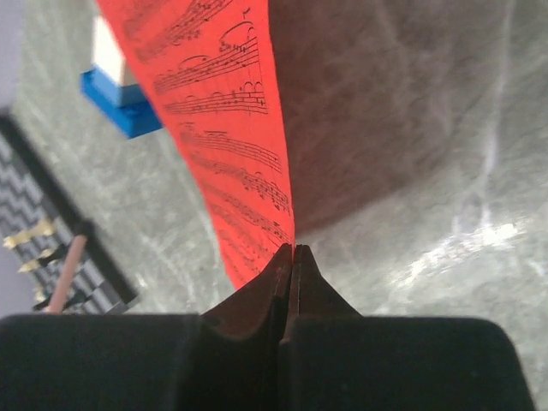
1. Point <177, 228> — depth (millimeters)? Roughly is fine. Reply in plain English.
Around 385mm.
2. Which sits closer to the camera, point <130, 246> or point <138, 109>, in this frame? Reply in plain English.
The closer one is point <138, 109>.
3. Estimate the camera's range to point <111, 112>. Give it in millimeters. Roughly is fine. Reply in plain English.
308mm from the camera.
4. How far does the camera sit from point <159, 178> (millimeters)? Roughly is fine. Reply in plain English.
Maybe 366mm.
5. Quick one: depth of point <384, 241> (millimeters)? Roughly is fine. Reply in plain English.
About 232mm.
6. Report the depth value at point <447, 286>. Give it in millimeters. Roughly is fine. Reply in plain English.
216mm, roughly.
